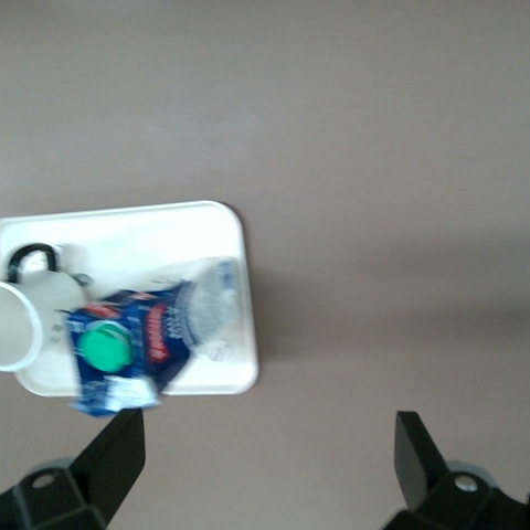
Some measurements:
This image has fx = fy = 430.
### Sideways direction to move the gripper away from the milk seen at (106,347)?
Right.

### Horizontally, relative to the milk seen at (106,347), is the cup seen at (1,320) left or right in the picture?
Left.

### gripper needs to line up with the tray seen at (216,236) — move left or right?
Left.

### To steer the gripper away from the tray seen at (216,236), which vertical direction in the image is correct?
Down.

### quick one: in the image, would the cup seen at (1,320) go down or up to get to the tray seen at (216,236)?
Up.

